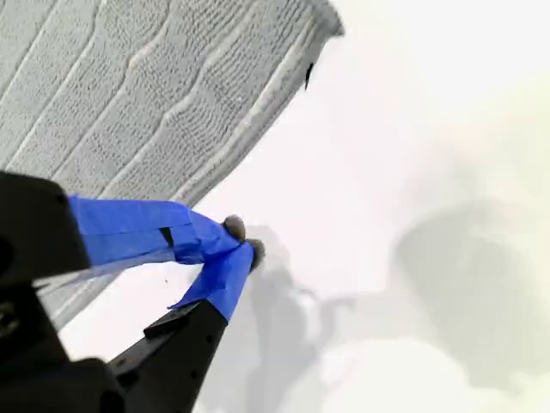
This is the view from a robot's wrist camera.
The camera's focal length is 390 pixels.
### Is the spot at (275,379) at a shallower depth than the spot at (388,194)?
No.

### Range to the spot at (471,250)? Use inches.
5 inches.

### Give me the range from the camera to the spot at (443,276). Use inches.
5 inches.

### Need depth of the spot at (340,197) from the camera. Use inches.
6 inches.

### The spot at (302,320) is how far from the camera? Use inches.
6 inches.

